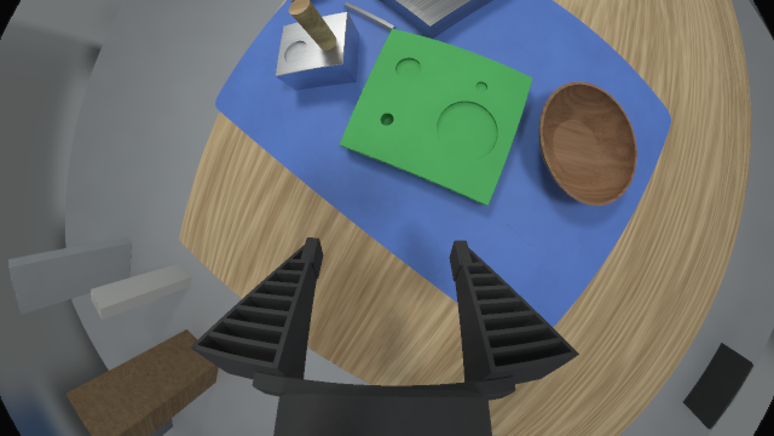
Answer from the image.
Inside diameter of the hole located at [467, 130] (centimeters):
4.7
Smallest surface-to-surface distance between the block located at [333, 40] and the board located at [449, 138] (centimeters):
1.6
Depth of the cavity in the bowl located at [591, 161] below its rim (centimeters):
3.0
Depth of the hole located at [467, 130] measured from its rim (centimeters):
0.4
